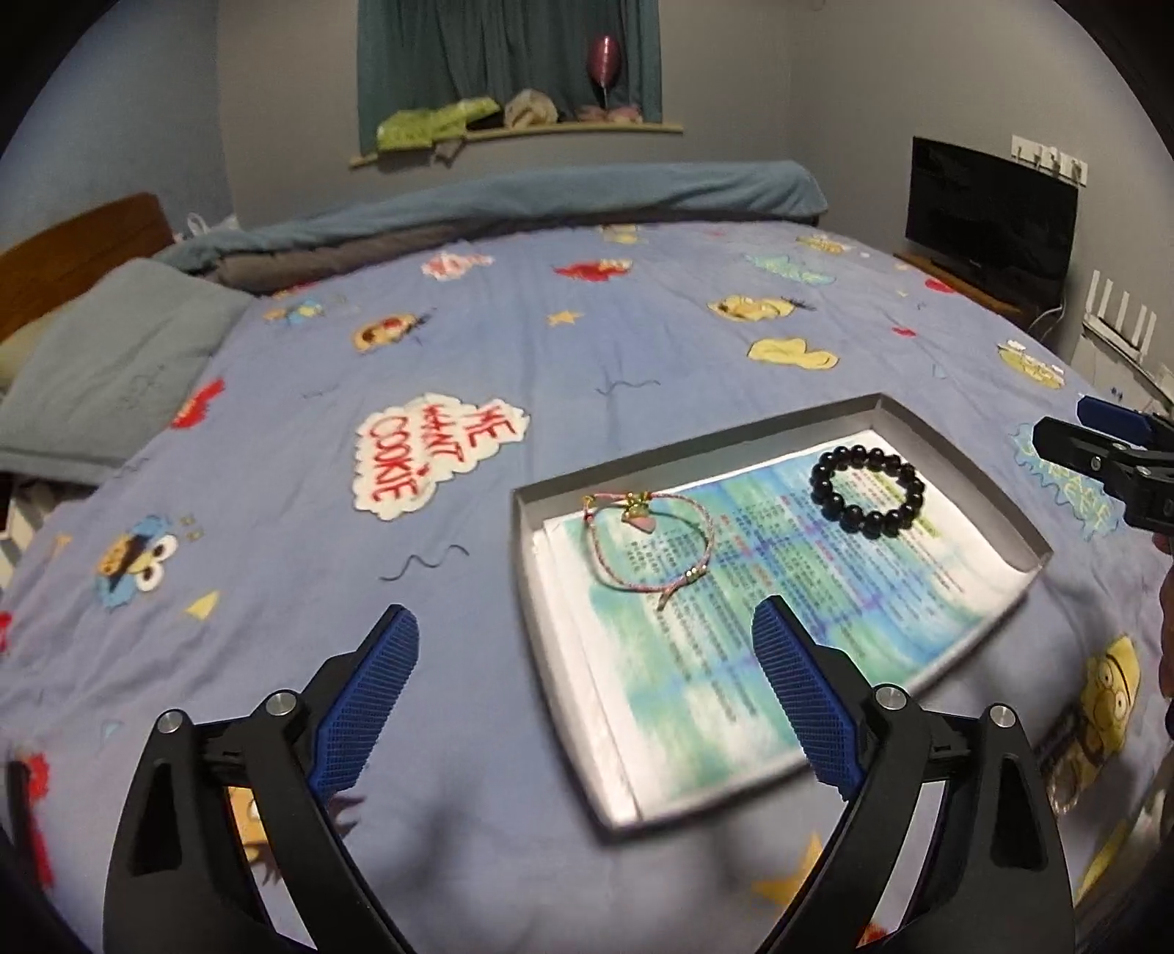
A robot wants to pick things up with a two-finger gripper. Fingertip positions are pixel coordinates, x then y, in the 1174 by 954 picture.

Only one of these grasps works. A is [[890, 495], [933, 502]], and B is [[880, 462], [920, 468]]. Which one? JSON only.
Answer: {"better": "A", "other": "finger_hits_object"}

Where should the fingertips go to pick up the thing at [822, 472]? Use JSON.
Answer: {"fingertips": [[885, 498], [931, 522]]}

